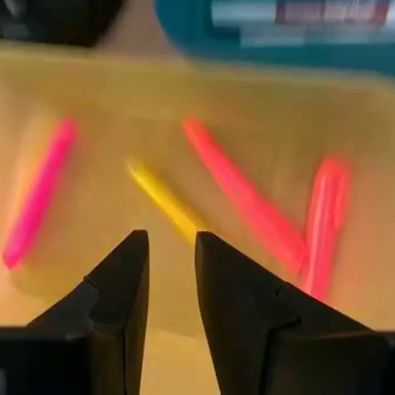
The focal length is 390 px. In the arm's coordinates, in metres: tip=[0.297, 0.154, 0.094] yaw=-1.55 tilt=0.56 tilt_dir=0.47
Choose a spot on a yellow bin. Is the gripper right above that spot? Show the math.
Yellow bin: pixel (176, 182)
Going straight down, the gripper lands at: (210, 248)
Error right in the image ≈ -0.016 m
Error up in the image ≈ 0.034 m
Image right, in the arm's axes = (cos(yaw), sin(yaw)) = (cos(-1.55), sin(-1.55)) = (0.021, -1.000)
Image up, in the arm's axes = (-sin(yaw), cos(yaw)) = (1.000, 0.021)
Move = error right × image right + error up × image up = -0.016 × (0.021, -1.000) + 0.034 × (1.000, 0.021) = (0.034, 0.017) m
Target = tip + move = (0.297, 0.154) + (0.034, 0.017) = (0.331, 0.171) m
Distance to move = √(0.034² + 0.017²) = 0.038 m
Lined up (within 0.02 m)? 0.038 ≥ 0.02, so no
